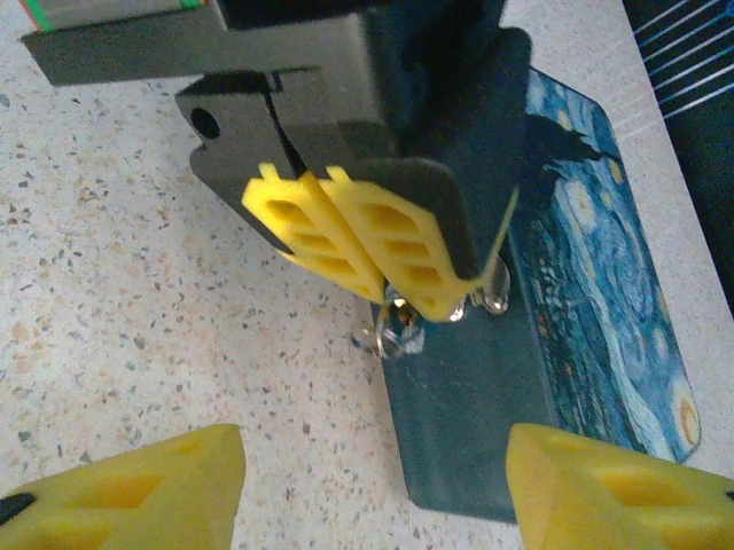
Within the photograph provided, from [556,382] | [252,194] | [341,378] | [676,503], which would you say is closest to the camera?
[676,503]

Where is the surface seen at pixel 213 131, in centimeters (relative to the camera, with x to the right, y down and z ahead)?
(-2.8, -2.7, 8.0)

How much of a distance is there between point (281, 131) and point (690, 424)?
228 mm

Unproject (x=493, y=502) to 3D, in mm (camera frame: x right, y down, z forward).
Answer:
(45, 81, 162)

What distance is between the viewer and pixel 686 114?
0.508 metres

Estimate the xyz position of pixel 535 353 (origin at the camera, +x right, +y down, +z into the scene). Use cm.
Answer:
(5.4, 2.4, 14.6)

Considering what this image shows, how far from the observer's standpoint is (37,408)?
0.132 metres

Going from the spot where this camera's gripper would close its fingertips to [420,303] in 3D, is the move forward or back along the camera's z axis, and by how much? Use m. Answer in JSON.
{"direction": "forward", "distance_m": 0.021}

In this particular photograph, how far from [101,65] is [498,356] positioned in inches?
5.26

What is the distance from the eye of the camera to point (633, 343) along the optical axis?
0.620ft

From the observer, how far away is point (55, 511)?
0.198 ft

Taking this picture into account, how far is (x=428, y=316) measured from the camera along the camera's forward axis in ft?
0.395

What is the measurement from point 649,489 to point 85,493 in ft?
0.286

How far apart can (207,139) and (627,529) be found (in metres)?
0.088

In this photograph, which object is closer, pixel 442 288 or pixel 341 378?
pixel 442 288

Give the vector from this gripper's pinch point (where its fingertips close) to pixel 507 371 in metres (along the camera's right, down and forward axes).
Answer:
(0.045, -0.004, 0.058)

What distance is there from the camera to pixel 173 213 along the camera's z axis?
169 millimetres

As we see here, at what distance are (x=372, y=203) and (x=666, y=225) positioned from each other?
46.6cm

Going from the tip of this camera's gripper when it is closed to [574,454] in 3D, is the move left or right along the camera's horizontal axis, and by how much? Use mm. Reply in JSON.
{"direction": "right", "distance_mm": 33}

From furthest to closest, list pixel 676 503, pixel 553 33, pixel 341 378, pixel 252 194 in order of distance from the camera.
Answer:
pixel 553 33 → pixel 341 378 → pixel 252 194 → pixel 676 503

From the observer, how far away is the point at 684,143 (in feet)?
1.688

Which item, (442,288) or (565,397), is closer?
(442,288)

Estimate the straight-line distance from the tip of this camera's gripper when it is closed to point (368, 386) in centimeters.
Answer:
10.7

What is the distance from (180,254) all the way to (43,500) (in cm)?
11.4

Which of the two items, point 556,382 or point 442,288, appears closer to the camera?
point 442,288

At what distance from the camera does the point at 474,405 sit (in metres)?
0.161

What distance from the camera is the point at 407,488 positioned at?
7.66 inches
